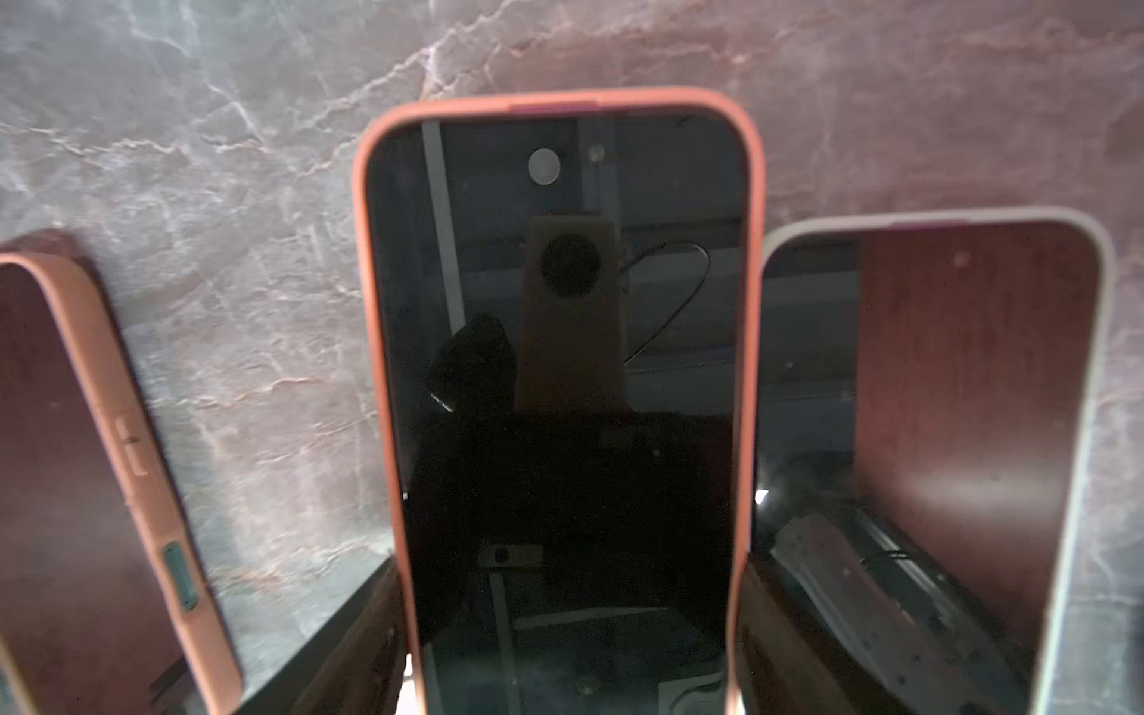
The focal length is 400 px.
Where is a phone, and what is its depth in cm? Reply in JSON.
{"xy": [621, 370], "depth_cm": 8.2}
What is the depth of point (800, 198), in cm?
9.9
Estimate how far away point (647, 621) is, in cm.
9.0
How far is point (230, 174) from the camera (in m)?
0.112
